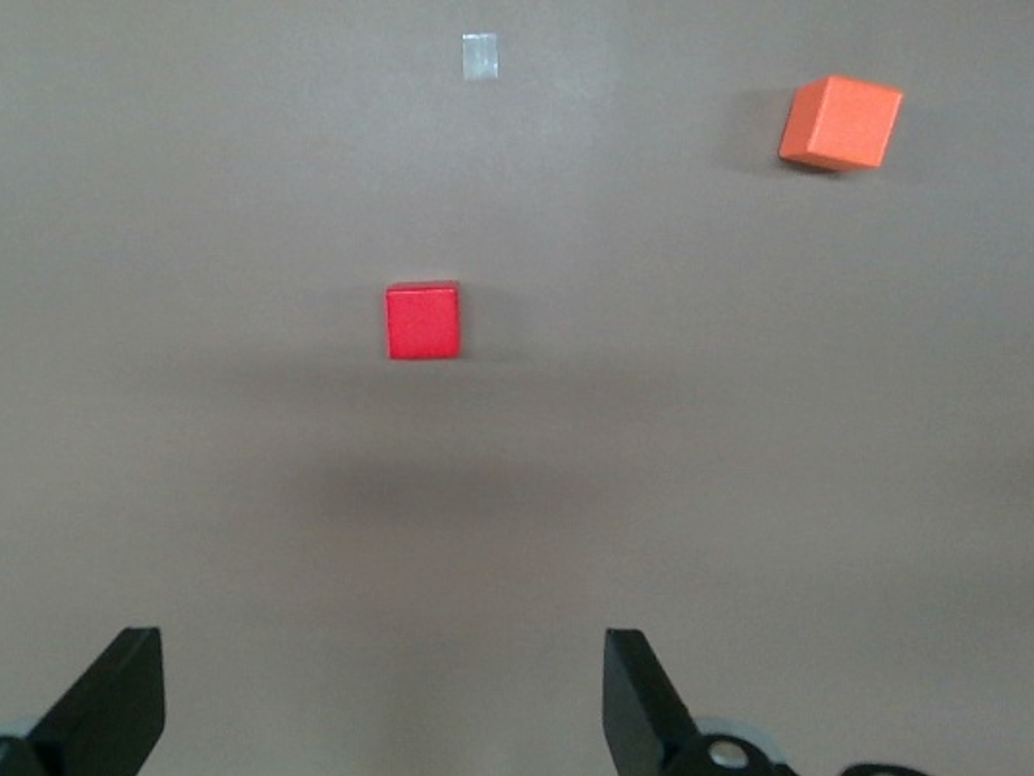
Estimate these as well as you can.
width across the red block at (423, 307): 1.9 inches
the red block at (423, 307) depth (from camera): 20.0 inches
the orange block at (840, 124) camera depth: 18.7 inches
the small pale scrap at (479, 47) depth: 20.2 inches
